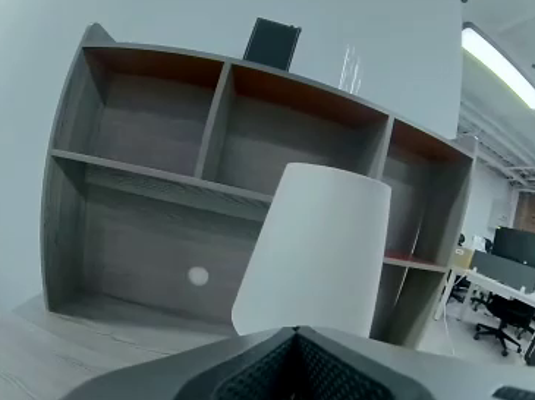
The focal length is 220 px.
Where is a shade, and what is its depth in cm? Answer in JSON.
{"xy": [314, 268], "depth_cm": 17.5}
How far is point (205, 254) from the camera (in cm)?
48.4
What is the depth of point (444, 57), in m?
0.524
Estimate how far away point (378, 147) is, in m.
0.392
